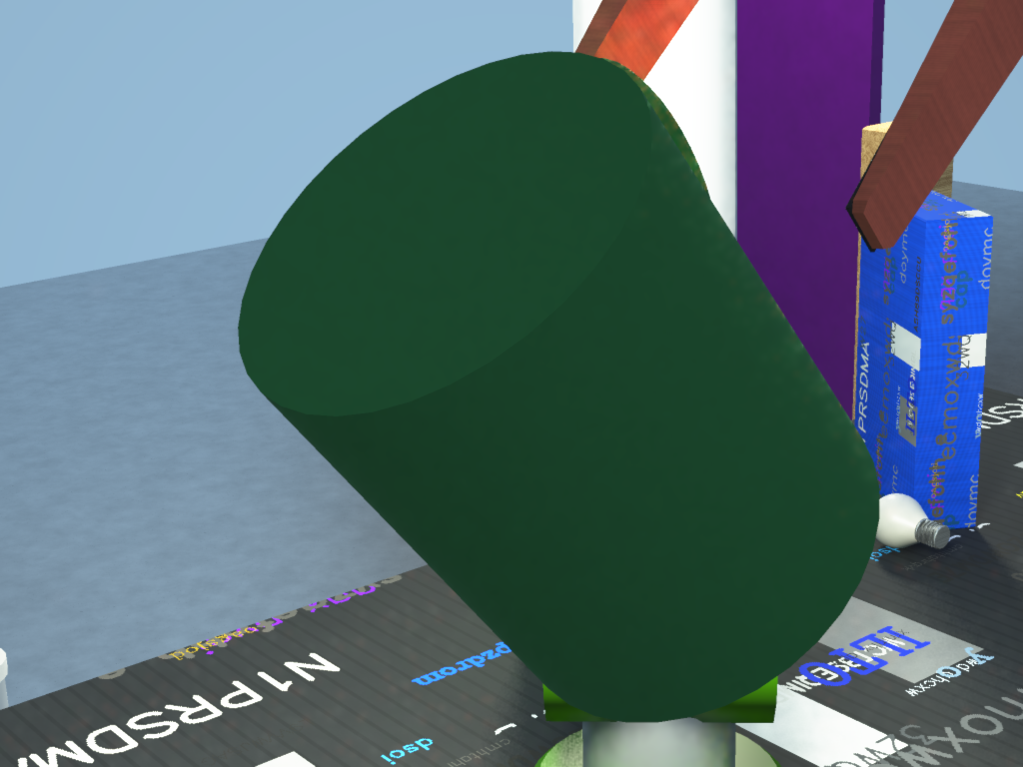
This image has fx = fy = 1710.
Question: Can you measure the bulb seen at (908, 524) to the spot at pixel (177, 663), in m? Tell me briefly.
Answer: About 0.402 m.

Question: the box seen at (926, 358) or the mug seen at (567, 386) nearer to camera
Answer in a sentence.
Answer: The mug is closer.

Question: Distance of the bulb seen at (908, 524) from camera < 0.6 m? True or false?
Answer: False

Question: The spot at pixel (954, 342) is it farther from camera than the spot at pixel (740, 155)? True or false?
Answer: False

Question: Is the spot at pixel (883, 486) or the spot at pixel (177, 663) the nearer one? Answer in a sentence.
Answer: It's the spot at pixel (177, 663).

Question: I need the depth offset of the spot at pixel (930, 292) relative to the spot at pixel (728, 259), please. (Unit: m) Answer in a sentence.
Answer: Depth difference is 0.686 m.

Question: What is the depth value of the spot at pixel (602, 729), in m? Answer in a sentence.
Answer: It's 0.646 m away.

Question: What's the 3D distance the box seen at (926, 358) to the spot at pixel (728, 259), in m? Tell me briefly.
Answer: Somewhere around 0.725 m.

